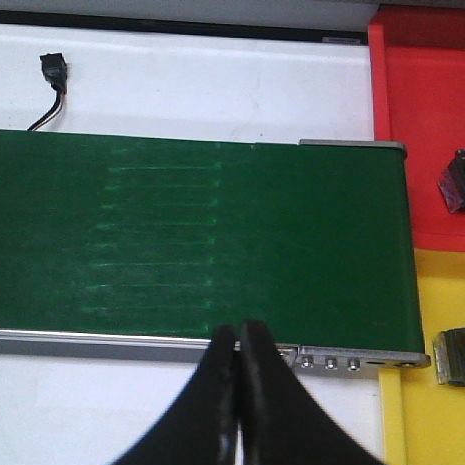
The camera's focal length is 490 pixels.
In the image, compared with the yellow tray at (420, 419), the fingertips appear higher.
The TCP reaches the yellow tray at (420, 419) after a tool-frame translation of 0.123 m to the right, 0.175 m down and 0.180 m forward.
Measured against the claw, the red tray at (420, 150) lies right.
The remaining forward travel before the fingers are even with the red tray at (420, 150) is 0.345 m.
